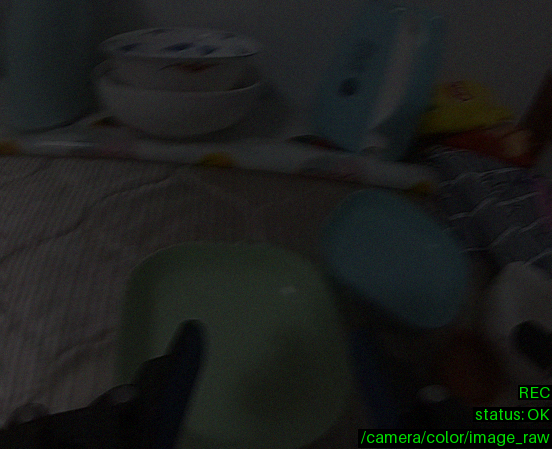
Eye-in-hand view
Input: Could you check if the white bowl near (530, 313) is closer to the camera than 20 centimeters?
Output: nope
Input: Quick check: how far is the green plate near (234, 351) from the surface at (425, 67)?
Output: 30.7 centimeters or so.
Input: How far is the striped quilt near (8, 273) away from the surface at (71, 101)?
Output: Straight line: 23.1 centimeters.
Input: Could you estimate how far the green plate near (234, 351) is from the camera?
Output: 21.7 centimeters from the camera.
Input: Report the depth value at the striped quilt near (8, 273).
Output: Maybe 21.6 centimeters.
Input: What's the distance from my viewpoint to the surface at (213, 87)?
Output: Depth: 32.0 centimeters.
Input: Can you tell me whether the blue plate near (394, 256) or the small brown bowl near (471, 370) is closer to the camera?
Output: The small brown bowl is nearer the lens.
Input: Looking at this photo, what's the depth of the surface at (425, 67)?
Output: Estimated at 28.7 centimeters.
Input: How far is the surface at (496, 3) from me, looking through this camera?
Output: Close to 39.8 centimeters.
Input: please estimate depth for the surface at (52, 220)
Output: Roughly 26.2 centimeters.
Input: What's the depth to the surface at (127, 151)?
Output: Roughly 32.1 centimeters from the viewpoint.
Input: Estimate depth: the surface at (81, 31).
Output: It's about 30.6 centimeters away.
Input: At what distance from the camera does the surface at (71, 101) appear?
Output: The depth is 34.4 centimeters.
